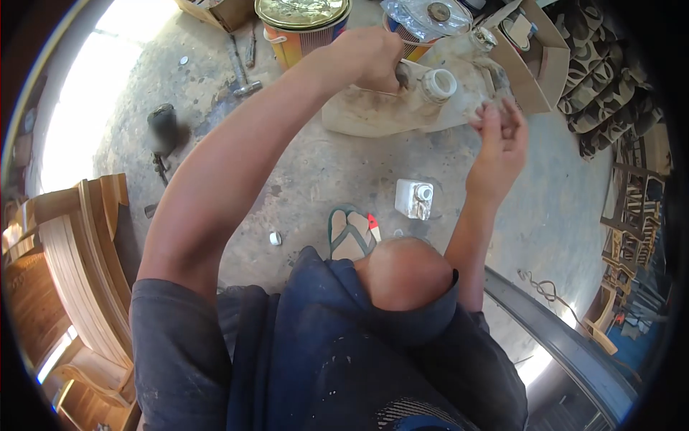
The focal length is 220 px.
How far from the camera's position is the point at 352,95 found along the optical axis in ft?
0.888

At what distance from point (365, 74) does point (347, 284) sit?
0.705 feet

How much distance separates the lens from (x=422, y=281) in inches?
7.26

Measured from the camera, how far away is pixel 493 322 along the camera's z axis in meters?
0.826

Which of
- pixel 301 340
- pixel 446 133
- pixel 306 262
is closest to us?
pixel 301 340

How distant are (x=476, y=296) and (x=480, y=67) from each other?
40.3 centimetres

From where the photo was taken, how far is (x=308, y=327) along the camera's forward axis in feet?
0.641

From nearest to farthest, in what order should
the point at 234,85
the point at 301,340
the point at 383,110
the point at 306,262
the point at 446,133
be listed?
the point at 301,340 → the point at 306,262 → the point at 383,110 → the point at 234,85 → the point at 446,133

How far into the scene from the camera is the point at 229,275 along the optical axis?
598mm

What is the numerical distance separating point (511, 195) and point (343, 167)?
2.103 ft

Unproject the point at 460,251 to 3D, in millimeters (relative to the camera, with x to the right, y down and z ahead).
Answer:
(170, 37, 286)

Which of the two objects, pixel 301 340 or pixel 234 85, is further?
pixel 234 85

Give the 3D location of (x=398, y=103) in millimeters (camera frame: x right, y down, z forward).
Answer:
(83, -180, 282)

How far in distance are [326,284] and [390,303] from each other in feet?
0.267

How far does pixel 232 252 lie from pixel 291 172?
11.23 inches

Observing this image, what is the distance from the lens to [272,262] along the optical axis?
23.97 inches

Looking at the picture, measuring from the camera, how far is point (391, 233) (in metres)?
0.637

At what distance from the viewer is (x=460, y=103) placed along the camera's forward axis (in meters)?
0.310

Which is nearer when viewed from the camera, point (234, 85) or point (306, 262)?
point (306, 262)

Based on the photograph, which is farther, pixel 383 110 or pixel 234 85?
pixel 234 85

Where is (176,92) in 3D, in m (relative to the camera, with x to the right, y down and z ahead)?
(-0.499, -0.404, 0.432)

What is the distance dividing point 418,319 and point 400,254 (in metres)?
0.065

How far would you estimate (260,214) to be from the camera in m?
0.569
